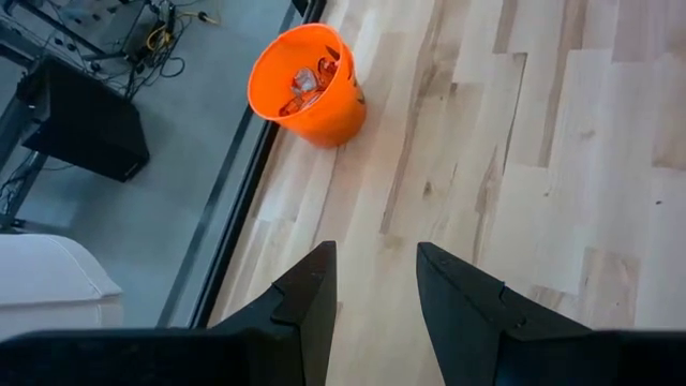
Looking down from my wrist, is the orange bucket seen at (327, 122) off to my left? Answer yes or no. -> yes
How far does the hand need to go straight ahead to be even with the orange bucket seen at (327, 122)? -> 36.8 cm
